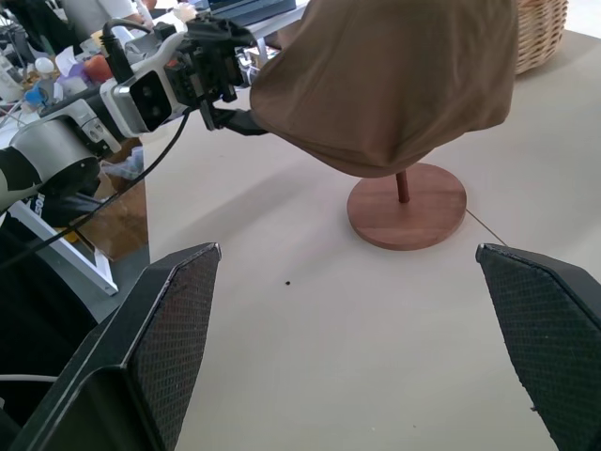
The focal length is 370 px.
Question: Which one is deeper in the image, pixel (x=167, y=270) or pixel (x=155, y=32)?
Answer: Farther: pixel (x=155, y=32)

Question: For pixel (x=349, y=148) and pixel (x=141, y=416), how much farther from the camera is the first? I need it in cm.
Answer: It's 23.6 centimeters farther away.

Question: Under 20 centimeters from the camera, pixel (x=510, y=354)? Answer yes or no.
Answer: Yes

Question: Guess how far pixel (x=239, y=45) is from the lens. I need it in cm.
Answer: Close to 33.8 centimeters.

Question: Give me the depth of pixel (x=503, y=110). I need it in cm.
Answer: Close to 29.5 centimeters.

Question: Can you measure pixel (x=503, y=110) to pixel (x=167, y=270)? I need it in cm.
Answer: approx 30.9 centimeters

